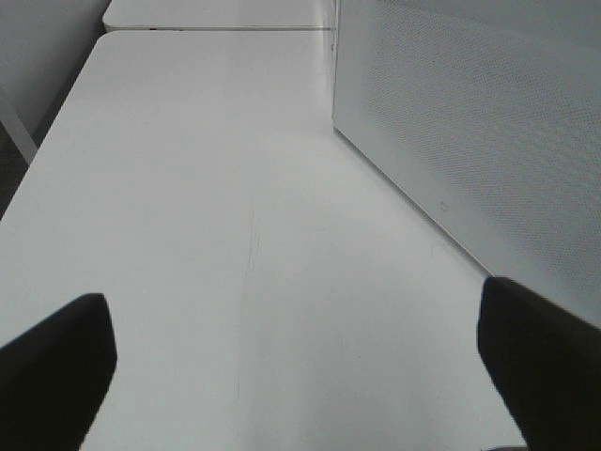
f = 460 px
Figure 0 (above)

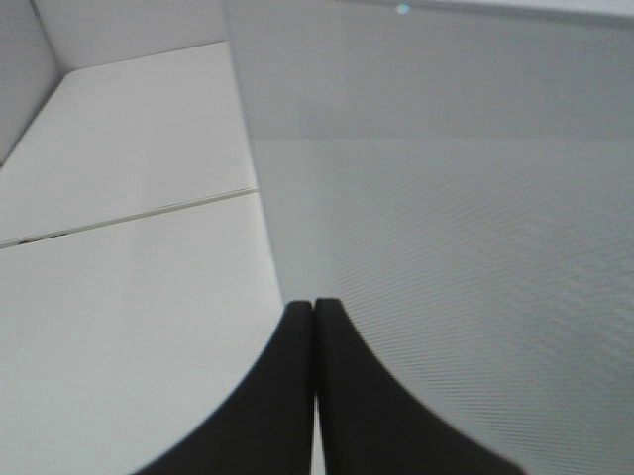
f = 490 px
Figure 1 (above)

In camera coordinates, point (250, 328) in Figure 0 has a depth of 390mm.
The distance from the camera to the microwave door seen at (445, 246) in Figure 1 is 176mm.
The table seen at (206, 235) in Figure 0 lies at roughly 454mm from the camera.
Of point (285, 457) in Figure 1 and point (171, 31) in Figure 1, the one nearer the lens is point (285, 457) in Figure 1.
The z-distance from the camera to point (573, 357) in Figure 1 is 157mm.
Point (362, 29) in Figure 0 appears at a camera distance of 425mm.
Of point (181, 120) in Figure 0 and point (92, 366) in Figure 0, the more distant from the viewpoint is point (181, 120) in Figure 0.
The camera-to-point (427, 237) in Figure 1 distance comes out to 181mm.
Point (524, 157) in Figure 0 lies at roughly 323mm from the camera.
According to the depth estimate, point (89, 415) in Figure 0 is 107mm from the camera.
